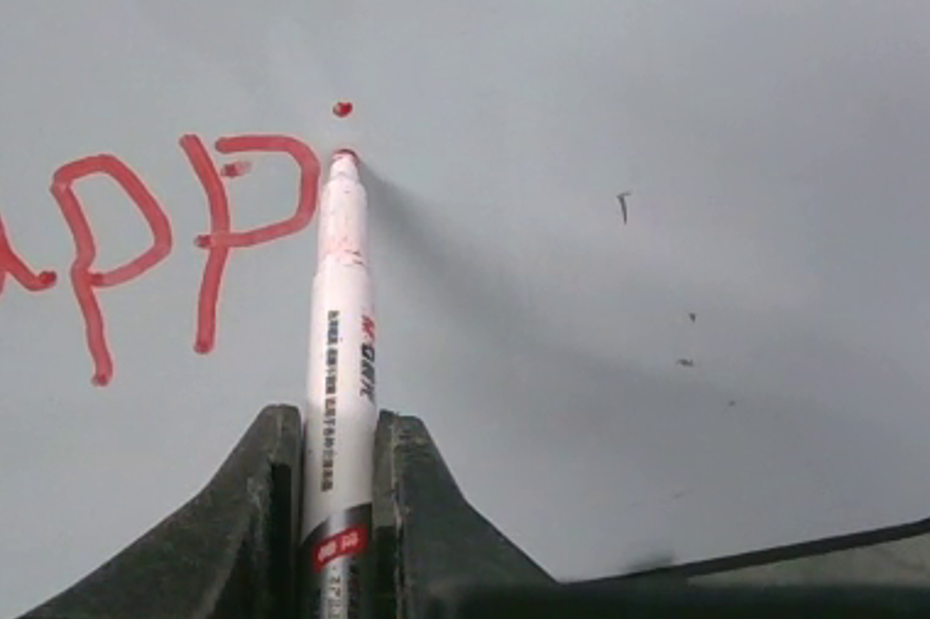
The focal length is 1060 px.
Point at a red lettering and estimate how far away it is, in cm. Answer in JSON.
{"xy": [101, 165], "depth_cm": 18.3}
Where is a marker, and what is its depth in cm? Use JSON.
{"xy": [338, 400], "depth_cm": 14.3}
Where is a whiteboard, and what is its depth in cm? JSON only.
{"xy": [728, 6], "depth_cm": 17.9}
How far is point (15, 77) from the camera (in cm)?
17.1
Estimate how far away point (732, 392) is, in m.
0.24
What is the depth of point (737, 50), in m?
0.18
